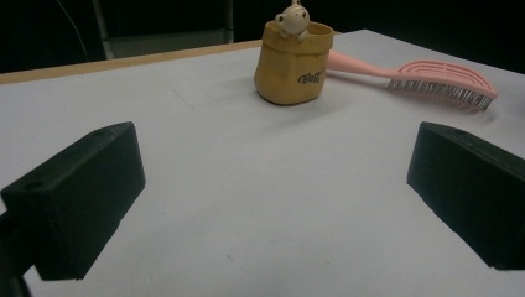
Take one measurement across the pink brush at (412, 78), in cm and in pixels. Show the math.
Physical span ≈ 4.6 cm
Endpoints: (409, 93), (416, 60)
Span in pixels = √((416 − 409)² + (93 − 60)²) = 34 px
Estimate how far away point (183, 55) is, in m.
0.46
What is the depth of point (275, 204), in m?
0.19
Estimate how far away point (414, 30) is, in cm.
75.8
